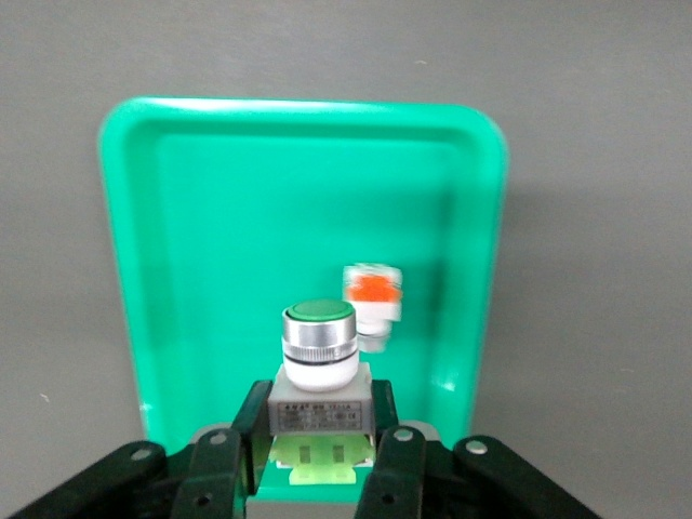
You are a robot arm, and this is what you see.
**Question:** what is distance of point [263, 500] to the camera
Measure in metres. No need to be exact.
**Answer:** ~0.37 m

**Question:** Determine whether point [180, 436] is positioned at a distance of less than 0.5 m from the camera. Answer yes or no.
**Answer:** yes

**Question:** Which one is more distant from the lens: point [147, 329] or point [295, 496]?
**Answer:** point [295, 496]

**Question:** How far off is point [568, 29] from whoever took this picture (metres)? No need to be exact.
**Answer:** ~0.27 m

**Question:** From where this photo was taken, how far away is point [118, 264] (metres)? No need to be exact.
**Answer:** ~0.29 m

